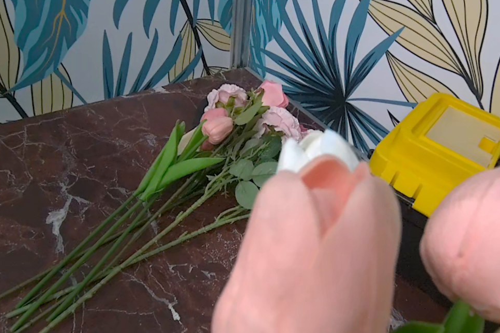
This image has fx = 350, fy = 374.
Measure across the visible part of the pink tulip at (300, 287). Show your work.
Real size ≈ 3.1 cm
Edges: (230, 275), (391, 303)
Apparent size = √((391 - 230)² + (303 - 275)²) = 163 px
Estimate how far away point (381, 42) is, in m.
0.584
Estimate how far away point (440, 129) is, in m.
0.396
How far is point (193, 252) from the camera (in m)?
0.434
